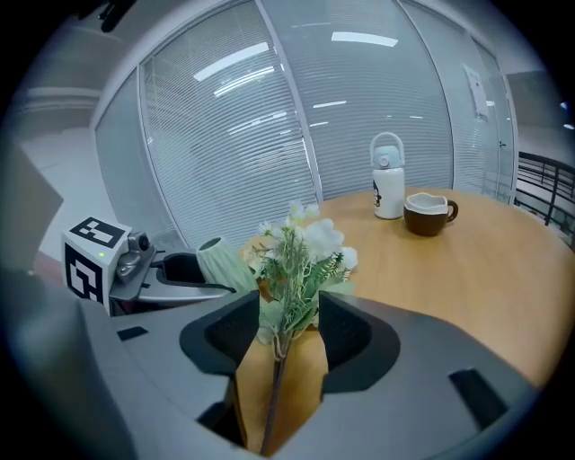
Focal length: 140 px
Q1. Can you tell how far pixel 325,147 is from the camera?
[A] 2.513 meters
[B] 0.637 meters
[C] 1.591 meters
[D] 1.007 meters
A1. B

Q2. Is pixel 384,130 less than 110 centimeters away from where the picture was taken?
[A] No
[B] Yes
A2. B

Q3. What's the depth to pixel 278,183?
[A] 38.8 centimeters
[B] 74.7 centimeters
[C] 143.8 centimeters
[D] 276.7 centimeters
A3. B

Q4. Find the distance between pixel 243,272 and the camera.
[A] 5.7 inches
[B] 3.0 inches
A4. A

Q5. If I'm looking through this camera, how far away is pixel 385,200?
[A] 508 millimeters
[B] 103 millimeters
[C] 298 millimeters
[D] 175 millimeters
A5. C

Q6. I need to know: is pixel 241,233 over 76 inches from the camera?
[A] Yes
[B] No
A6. B

